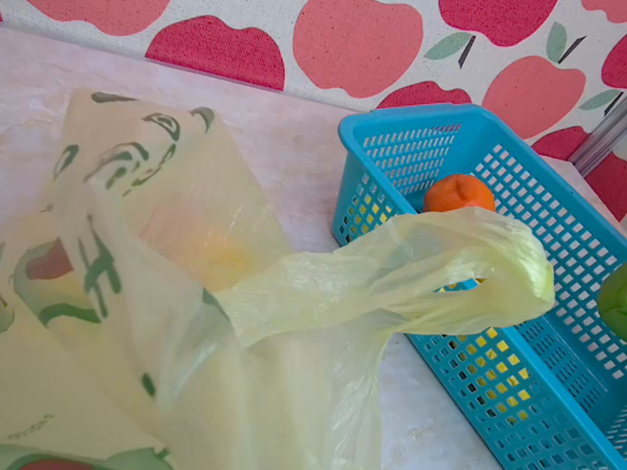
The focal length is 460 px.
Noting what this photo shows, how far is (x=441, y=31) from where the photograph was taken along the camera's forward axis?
64.4 centimetres

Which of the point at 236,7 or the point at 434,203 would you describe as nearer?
the point at 434,203

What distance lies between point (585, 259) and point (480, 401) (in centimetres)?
21.0

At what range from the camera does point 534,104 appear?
0.790 m

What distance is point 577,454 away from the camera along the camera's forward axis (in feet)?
1.006

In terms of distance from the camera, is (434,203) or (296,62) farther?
(296,62)

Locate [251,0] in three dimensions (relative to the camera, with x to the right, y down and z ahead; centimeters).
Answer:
(-7.5, -26.0, 54.2)

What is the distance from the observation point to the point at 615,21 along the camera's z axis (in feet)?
2.335

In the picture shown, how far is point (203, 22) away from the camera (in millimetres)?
544

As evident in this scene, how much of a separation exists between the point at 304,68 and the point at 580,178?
0.558 meters

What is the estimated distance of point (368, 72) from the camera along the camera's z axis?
65.7cm

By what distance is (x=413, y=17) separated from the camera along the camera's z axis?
0.619 meters

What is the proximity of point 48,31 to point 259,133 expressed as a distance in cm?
26.0

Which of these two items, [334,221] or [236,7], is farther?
[236,7]

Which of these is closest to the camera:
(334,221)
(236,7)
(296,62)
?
(334,221)

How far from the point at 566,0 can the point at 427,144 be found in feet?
1.199

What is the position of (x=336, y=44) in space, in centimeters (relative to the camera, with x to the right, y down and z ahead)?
(2.8, -23.6, 61.2)

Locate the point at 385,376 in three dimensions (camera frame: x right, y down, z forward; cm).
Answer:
(5.7, 10.9, 37.6)

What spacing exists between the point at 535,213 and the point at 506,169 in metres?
0.054

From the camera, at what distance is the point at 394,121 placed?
421 millimetres

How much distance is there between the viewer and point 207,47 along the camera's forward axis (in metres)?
0.566

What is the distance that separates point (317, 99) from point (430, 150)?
22.9 centimetres

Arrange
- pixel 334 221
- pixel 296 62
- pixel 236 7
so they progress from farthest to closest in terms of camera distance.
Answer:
1. pixel 296 62
2. pixel 236 7
3. pixel 334 221
